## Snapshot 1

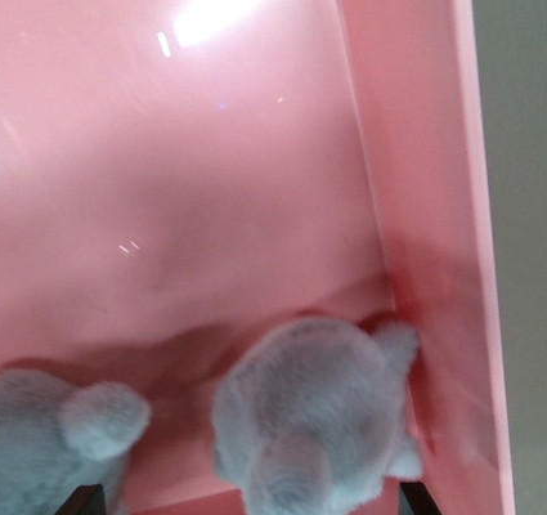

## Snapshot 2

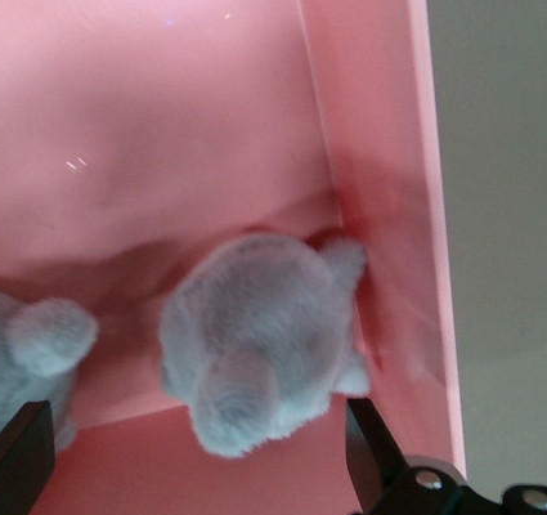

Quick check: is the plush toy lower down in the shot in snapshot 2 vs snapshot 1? No.
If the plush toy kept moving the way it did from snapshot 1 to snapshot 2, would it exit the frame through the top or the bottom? The top.
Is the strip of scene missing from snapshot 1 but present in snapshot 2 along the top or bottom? Bottom.
